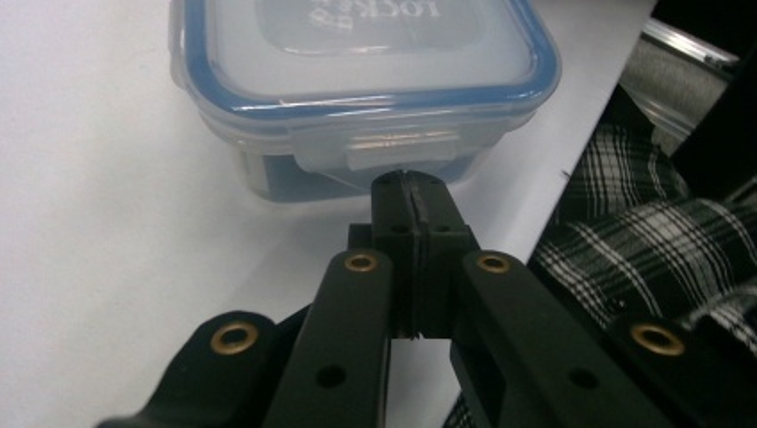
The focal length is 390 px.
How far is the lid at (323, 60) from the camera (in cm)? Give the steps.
Physical size ≈ 9.0 cm
Opposite edges: (186, 60), (557, 60)
Apparent size = 557 − 186 = 371 px
Depth = focal length × physical size ÷ apparent size = 390 × 9.0 ÷ 371 = 9.5 cm
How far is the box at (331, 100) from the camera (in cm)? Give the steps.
Physical size ≈ 8.1 cm
Opposite edges: (195, 100), (543, 100)
Apparent size = 543 − 195 = 348 px
Depth = focal length × physical size ÷ apparent size = 390 × 8.1 ÷ 348 = 9.1 cm
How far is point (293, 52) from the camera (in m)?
0.09
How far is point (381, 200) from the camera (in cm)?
9.5
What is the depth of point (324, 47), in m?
0.09
